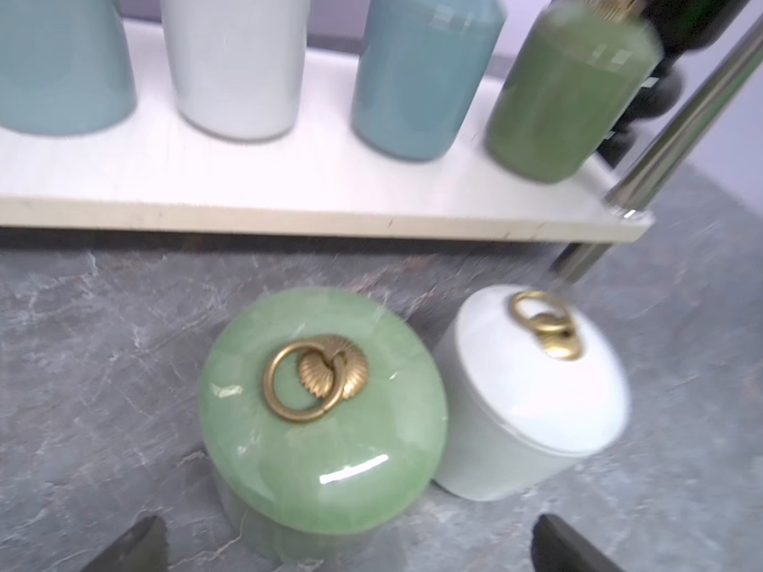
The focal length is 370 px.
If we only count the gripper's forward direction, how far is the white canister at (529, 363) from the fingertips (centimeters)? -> 5.6cm
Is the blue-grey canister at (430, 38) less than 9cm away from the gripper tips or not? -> no
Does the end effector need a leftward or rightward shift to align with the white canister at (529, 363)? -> right
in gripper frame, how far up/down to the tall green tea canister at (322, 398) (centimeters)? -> up 2.4cm
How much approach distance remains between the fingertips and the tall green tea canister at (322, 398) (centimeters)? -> 2.2cm
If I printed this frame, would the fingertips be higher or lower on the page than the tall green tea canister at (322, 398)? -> lower
